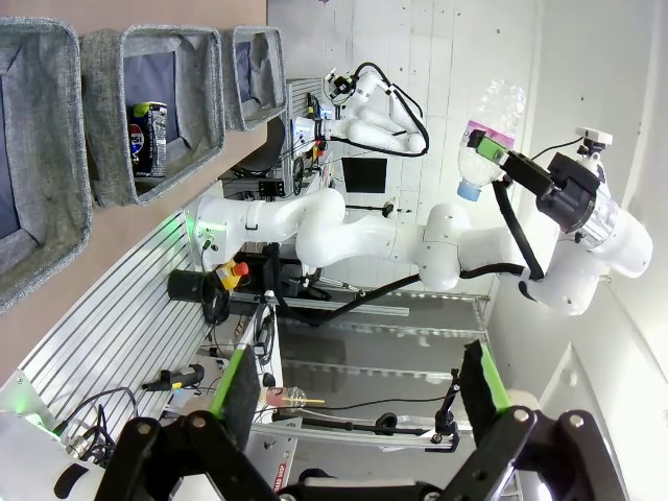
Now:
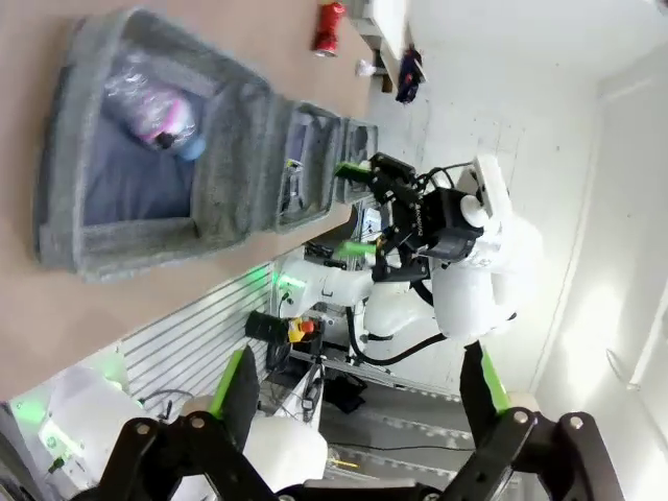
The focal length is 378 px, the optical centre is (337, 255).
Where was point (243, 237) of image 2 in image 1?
[84, 234]
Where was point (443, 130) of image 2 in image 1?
[370, 23]
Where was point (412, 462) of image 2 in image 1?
[387, 368]
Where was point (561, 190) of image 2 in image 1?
[504, 73]
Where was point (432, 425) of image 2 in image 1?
[401, 325]
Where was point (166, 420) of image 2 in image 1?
[103, 423]
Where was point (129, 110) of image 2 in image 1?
out of view
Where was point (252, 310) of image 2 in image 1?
[171, 270]
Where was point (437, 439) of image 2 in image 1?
[408, 339]
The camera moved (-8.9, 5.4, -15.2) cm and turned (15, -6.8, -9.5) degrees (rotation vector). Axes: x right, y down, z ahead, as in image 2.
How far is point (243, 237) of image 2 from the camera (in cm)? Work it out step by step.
Same point in image 1: (84, 234)
Lens distortion: too large to triangulate
Estimated depth ≈ 49.3 cm
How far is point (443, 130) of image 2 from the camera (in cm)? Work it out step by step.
Same point in image 1: (370, 23)
Lens distortion: too large to triangulate
Estimated depth ≈ 355.9 cm
